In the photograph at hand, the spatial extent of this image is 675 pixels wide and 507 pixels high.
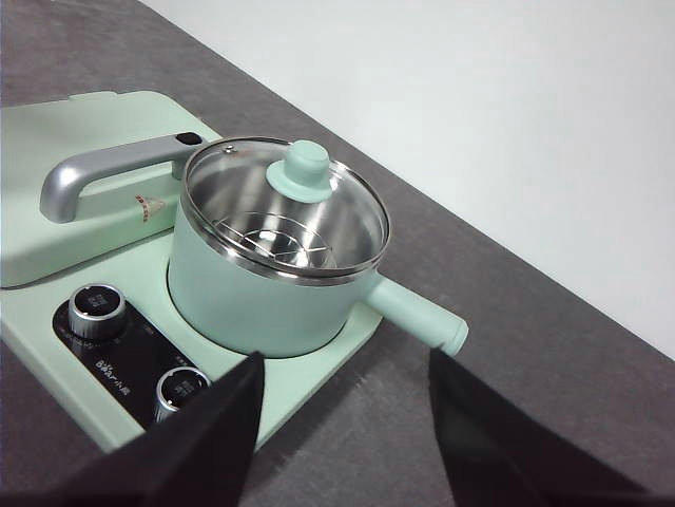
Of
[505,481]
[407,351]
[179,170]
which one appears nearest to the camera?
[505,481]

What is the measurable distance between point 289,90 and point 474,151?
0.34 m

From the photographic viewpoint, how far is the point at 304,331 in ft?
1.11

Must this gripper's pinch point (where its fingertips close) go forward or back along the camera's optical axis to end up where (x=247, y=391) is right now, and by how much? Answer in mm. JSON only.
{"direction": "back", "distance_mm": 20}

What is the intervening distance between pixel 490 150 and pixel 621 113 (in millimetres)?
163

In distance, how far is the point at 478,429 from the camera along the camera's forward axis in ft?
0.28

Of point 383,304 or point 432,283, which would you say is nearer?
point 383,304

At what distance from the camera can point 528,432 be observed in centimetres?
8.1

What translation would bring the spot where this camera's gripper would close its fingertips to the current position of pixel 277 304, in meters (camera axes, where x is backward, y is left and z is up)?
(-0.188, 0.046, -0.005)

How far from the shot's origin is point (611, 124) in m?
0.59

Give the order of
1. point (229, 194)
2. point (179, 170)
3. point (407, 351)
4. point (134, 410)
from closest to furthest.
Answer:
point (134, 410) → point (229, 194) → point (179, 170) → point (407, 351)

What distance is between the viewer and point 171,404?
281 millimetres

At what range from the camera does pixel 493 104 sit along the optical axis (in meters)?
0.65

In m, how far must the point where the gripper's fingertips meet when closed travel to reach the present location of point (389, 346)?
0.36

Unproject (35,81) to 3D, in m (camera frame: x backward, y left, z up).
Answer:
(-0.599, 0.391, 0.214)

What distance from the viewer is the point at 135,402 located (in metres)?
0.29

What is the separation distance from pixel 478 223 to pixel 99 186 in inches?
21.05

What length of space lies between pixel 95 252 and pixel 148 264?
3.8 cm

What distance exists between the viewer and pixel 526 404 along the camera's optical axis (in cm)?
48.7

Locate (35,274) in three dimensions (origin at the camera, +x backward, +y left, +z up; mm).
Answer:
(-321, 209, -15)

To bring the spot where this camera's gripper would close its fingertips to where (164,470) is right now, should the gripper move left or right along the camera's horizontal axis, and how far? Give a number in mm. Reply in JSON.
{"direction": "left", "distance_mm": 28}

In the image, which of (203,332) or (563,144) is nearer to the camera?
(203,332)

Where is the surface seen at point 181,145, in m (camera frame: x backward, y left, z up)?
(-0.387, 0.133, 0.086)

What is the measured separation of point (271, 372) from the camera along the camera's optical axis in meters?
0.34

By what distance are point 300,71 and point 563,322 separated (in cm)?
55.7

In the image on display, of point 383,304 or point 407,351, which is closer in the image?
point 383,304

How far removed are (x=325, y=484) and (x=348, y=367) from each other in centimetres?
11.1
